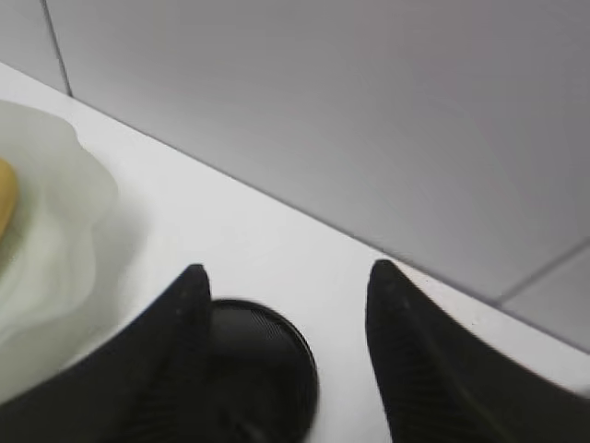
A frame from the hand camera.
> How far away does the holder near (268, 370) sit from the point where this was shot (inches)? Answer in JSON.
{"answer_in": 10.6}
> Is the point at (328, 212) in excess of 21 in from the lens? Answer in JSON.
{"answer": false}
> Compute the depth difference, the point at (447, 205) minus the point at (451, 109). (Unit: inches) Answer in JSON.
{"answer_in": 2.2}
> Which is farther out, the point at (507, 72) or the point at (244, 422)? Answer in JSON.
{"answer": "point at (244, 422)"}
> I'm wondering how far the holder near (268, 370) is from the point at (47, 281). (Unit: inches) Answer in JSON.
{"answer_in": 5.4}
> Depth estimate for the point at (47, 281), please. (Unit: inches) Answer in JSON.
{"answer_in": 10.4}
> Quick one: depth of the point at (343, 323) (inches)? Answer in JSON.
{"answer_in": 11.6}
